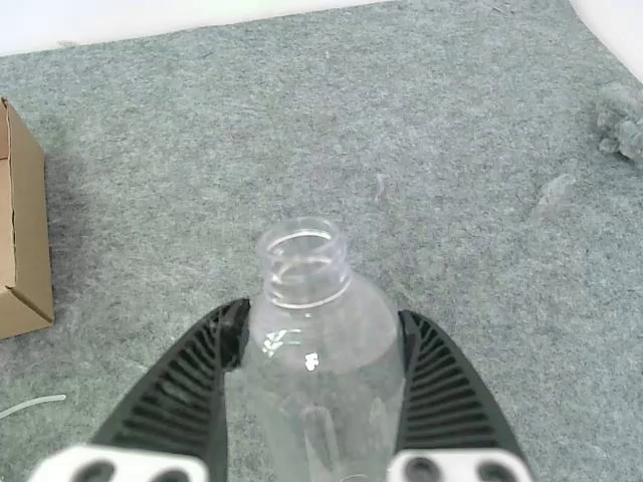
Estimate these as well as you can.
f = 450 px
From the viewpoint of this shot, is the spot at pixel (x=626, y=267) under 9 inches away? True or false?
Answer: False.
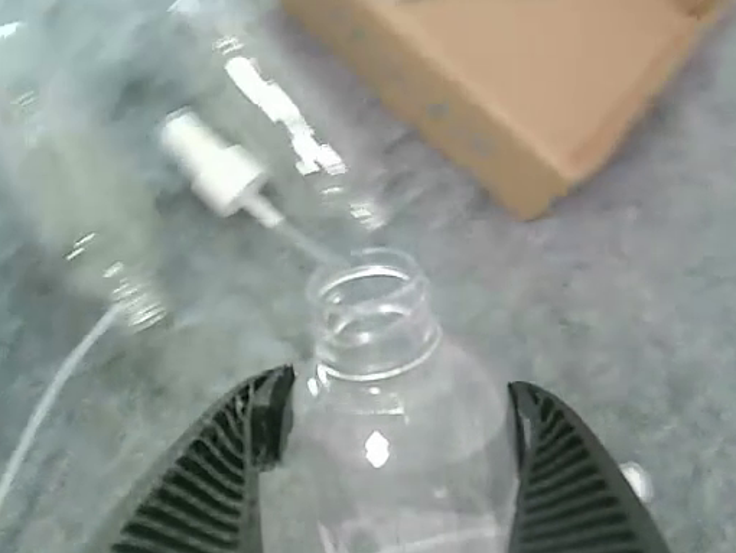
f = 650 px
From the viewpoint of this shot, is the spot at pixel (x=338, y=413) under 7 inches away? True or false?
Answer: True.
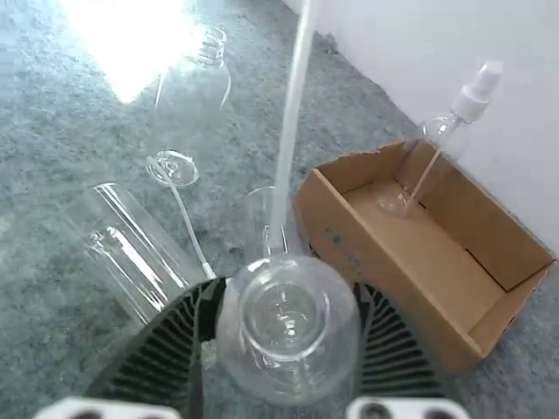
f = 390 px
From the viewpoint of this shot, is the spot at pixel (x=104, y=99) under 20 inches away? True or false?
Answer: True.
